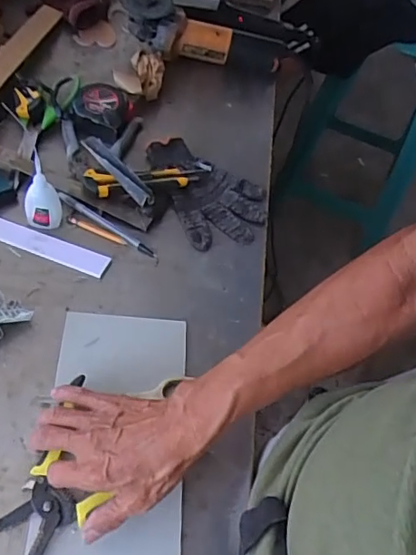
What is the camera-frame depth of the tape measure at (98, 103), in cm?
79.1
